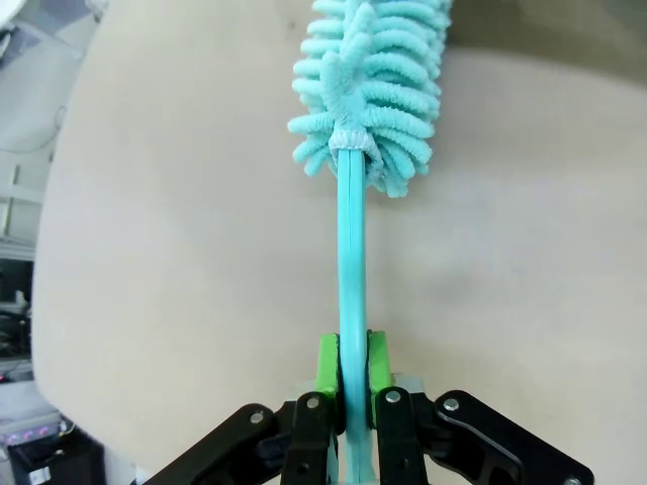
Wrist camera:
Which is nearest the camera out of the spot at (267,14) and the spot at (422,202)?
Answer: spot at (422,202)
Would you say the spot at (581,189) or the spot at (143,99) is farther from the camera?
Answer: spot at (143,99)
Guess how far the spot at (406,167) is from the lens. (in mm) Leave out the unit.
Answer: 147
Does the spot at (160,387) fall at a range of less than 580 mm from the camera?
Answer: yes
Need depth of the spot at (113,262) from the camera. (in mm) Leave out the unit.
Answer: 309
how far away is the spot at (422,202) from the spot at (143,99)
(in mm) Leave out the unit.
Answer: 288
